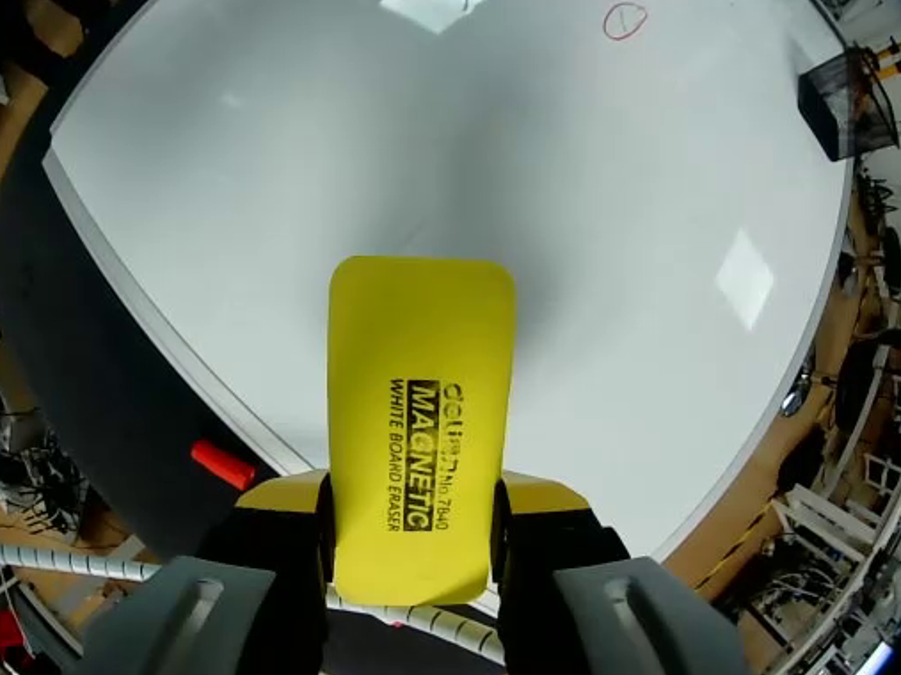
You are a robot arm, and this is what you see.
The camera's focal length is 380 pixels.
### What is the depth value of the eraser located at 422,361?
86 mm

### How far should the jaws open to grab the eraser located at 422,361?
43 mm

